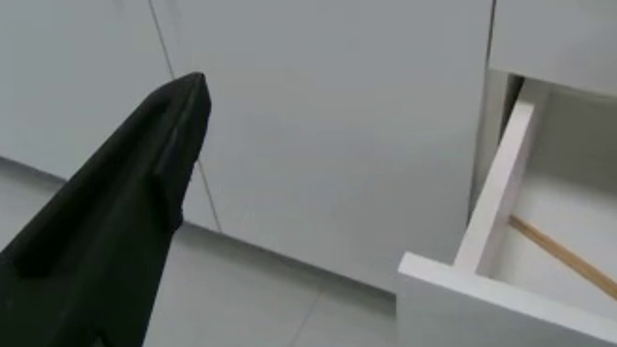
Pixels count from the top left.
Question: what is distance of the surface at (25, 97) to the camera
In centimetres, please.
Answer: Approx. 95.9 cm.

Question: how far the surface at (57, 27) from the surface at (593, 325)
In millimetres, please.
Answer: Approx. 712 mm.

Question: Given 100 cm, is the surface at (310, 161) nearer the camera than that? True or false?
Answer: True.

